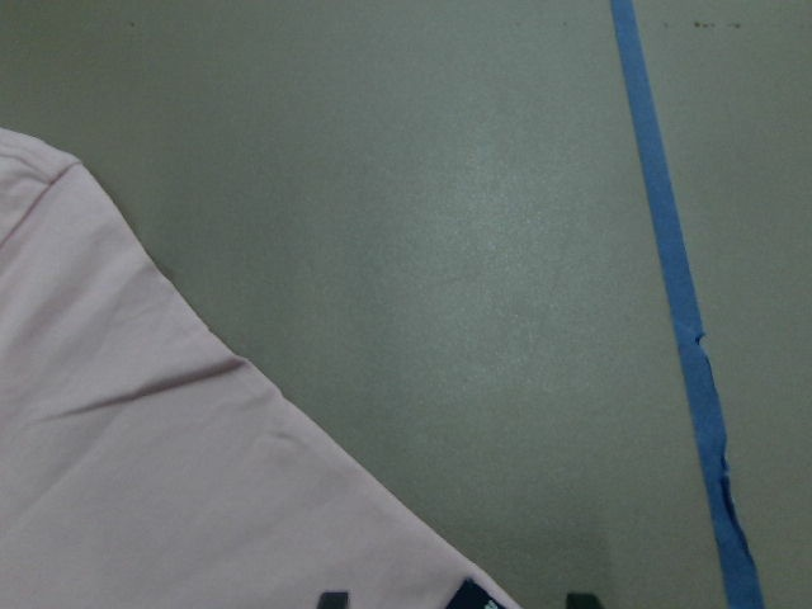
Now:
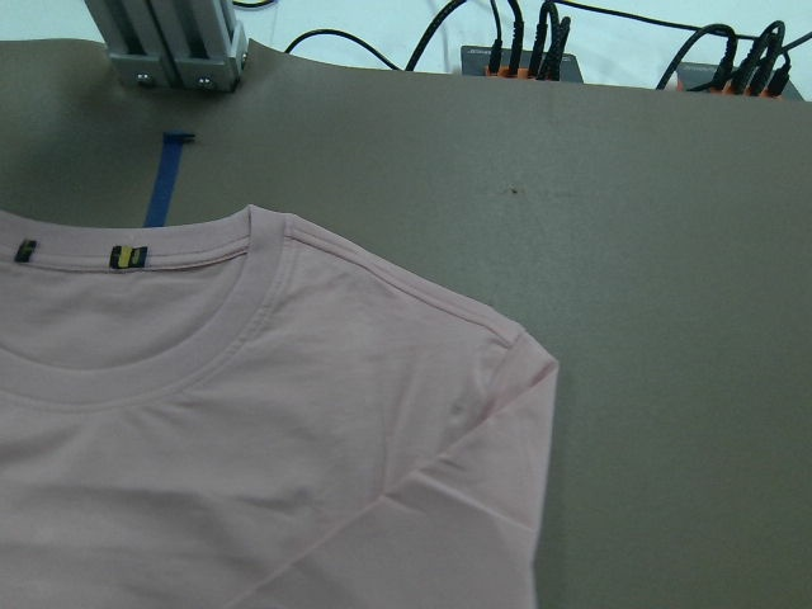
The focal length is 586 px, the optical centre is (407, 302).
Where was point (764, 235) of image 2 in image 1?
[450, 52]
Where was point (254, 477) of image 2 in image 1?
out of view
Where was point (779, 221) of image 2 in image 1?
[473, 36]
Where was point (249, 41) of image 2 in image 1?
out of view
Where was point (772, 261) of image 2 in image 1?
[454, 81]
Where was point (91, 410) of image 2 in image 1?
out of view
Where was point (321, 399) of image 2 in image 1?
out of view
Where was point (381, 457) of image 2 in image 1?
out of view
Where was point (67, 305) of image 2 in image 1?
out of view
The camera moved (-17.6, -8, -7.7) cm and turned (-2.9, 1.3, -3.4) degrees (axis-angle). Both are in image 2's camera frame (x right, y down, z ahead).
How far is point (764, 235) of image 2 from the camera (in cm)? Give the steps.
In image 1: (450, 52)
Lens distortion: small
Corrected for the turn = (450, 52) rotated by (2.9, -1.3, 3.4) degrees = (453, 19)
Parallax in x = 453 - 764 = -311 px
Pixels from centre = 453 - 407 = 46 px
Depth = (focal length × move right - pixels from centre × move ahead) / parallax = (586 × (-17.6) - 46 × (-7.7)) / (-311) = (-10313.6 - (-354.2)) / (-311) = -9959.4 / (-311) = 32.0 cm
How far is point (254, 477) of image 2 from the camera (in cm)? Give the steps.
In image 1: out of view, so can't triangulate
Depth by eye ≈ 25.8 cm
